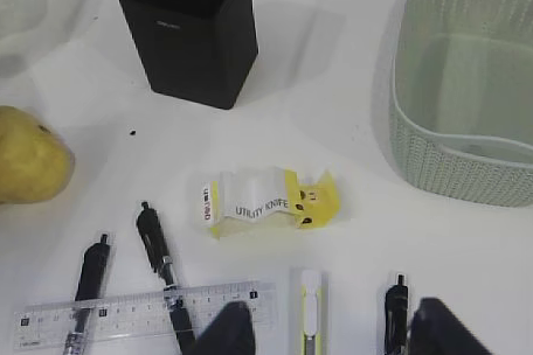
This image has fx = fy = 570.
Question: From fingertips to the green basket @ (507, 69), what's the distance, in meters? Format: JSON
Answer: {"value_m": 0.448}

